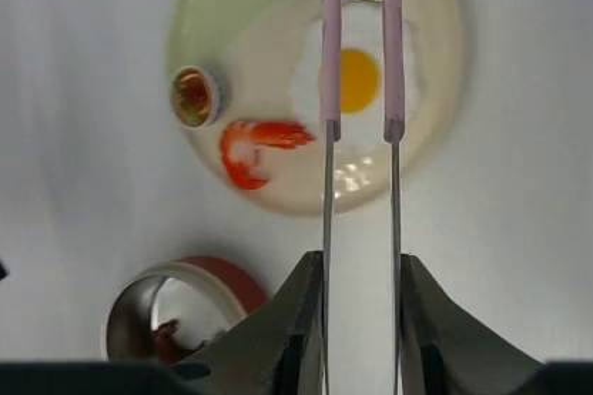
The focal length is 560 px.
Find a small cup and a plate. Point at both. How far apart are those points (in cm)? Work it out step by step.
Small cup: at (197, 90), depth: about 36.8 cm
Plate: at (241, 24), depth: about 37.4 cm
Gap in the image plane: about 5.3 cm
Depth gap = 37.4 - 36.8 = 0.6 cm
Straight-line distance = sqrt(gap in the image plane^2 + depth gap^2) = sqrt(5.3^2 + 0.6^2) = 5.3 cm
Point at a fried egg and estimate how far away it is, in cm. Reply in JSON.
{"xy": [361, 17], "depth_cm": 34.1}
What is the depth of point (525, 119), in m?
0.323
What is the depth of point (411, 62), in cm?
33.4
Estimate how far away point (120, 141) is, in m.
0.426
